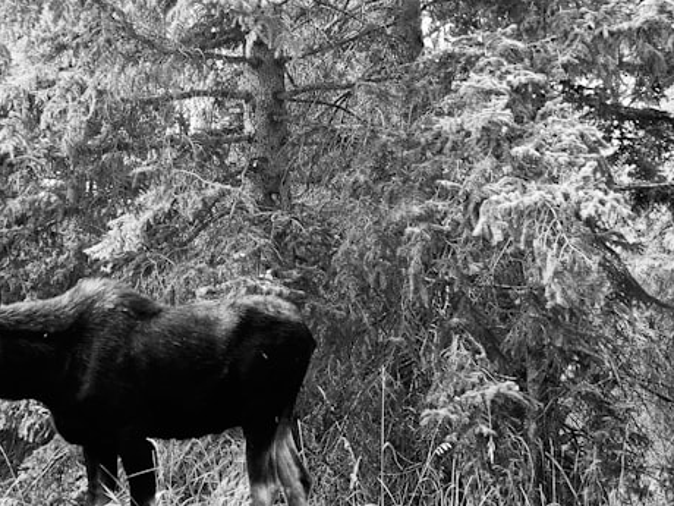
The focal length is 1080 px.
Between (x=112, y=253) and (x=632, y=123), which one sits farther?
(x=632, y=123)

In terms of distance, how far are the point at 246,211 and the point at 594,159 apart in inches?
123

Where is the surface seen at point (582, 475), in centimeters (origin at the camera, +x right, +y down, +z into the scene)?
(219, 199, 994)

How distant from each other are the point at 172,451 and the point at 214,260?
1806 millimetres

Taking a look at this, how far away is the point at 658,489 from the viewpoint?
10.6 m

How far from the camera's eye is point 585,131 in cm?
798

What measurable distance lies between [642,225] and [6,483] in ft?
24.2

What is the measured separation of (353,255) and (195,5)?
8.32 feet

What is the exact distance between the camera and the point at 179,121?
33.7 feet

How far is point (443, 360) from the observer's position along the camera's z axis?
9.27 meters

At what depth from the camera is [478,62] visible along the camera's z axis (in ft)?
29.0

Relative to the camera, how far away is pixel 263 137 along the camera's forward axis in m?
10.3

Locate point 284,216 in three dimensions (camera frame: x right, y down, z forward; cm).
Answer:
(-46, -33, 950)

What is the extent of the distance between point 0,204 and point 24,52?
9.00 ft

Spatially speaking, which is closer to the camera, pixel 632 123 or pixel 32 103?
pixel 32 103

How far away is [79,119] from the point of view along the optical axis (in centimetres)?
867

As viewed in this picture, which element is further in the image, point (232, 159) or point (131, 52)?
point (232, 159)

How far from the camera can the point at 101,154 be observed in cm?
985

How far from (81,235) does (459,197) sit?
151 inches

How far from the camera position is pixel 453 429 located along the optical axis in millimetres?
8688

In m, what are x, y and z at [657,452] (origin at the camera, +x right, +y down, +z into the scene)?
(3.08, 1.91, 10.71)
